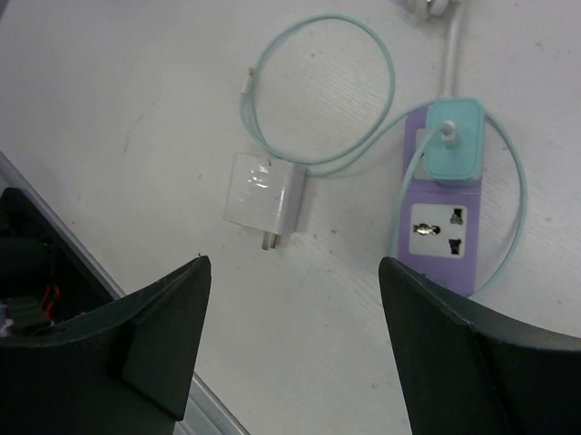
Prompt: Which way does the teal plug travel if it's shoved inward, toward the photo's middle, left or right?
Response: Left

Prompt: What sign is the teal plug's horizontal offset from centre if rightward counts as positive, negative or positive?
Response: Positive

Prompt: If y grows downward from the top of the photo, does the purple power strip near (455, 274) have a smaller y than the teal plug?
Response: No

